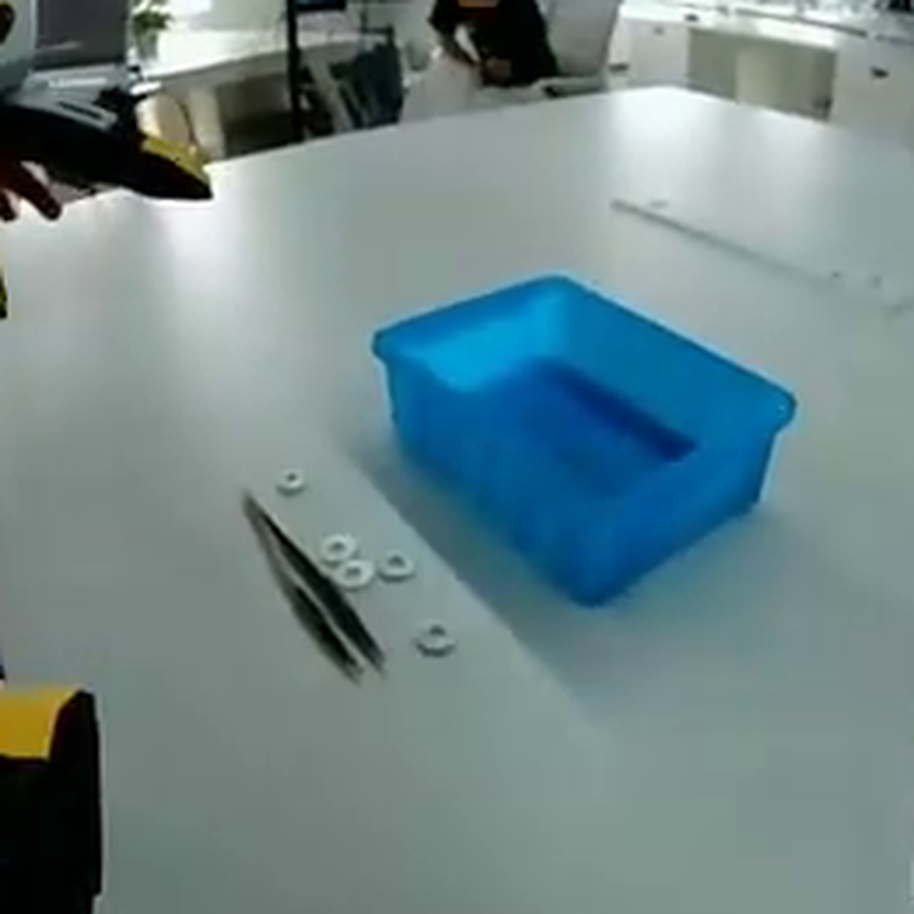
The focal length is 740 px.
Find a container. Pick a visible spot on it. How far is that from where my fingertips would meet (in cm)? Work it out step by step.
Where the fingertips would meet: at (540, 710), depth ≈ 12.5 cm
Container: at (593, 428), depth ≈ 36.9 cm
Forward = object depth − fingertip depth = 36.9 − 12.5 = 24.4 cm
Right of the fingertips ≈ 3.3 cm
Down from the fingertips ≈ -3.3 cm
Distance = √(forward² + right² + down²) = √(24.4² + 3.3² + (-3.3)²) = 24.8 cm
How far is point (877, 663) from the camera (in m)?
0.239
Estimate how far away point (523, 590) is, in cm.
28.1
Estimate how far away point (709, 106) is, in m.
1.168
